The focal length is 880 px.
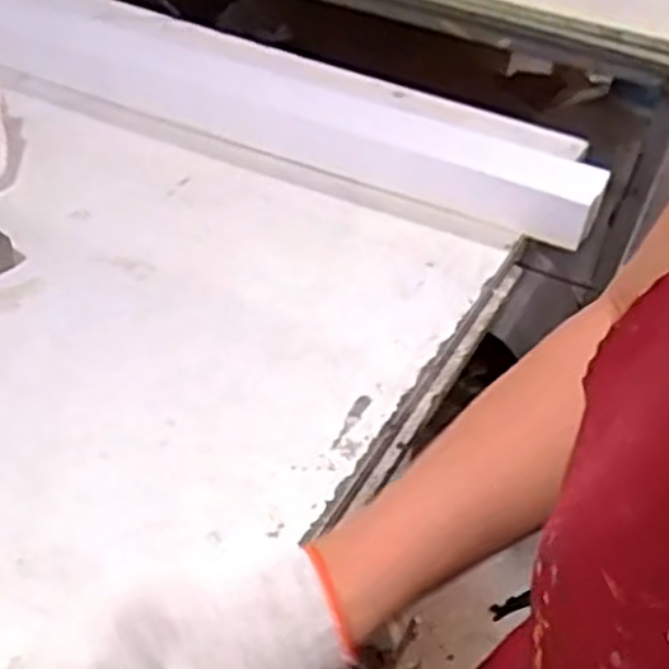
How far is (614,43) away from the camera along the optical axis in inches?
56.31

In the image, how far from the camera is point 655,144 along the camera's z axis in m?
1.49

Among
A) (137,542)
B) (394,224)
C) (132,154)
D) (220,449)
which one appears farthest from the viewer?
(132,154)

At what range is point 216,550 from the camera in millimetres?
492

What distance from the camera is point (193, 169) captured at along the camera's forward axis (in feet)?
2.77

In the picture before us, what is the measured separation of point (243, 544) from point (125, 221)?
36.8 cm

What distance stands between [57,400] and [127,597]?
0.563ft

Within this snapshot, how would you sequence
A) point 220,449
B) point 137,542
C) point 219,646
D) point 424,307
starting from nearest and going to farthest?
point 219,646, point 137,542, point 220,449, point 424,307

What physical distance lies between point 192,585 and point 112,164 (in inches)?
19.47

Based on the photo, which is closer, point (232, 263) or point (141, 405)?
point (141, 405)

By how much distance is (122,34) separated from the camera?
107.2 cm

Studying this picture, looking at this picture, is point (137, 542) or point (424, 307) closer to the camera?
point (137, 542)

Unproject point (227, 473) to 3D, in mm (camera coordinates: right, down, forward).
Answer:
(-67, 87, 544)

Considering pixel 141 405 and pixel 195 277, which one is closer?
pixel 141 405

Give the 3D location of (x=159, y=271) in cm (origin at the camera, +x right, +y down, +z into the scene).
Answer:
(-14.0, -4.9, 71.5)

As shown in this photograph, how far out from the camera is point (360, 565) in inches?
13.59

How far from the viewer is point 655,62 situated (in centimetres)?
141.1

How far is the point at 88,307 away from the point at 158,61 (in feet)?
1.37

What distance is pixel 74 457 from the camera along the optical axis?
1.770ft

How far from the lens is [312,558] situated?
34.8 centimetres

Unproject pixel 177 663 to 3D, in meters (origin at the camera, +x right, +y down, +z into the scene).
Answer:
(-0.058, 0.121, 0.314)

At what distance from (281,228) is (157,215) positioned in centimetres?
11.0

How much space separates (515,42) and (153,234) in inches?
35.46
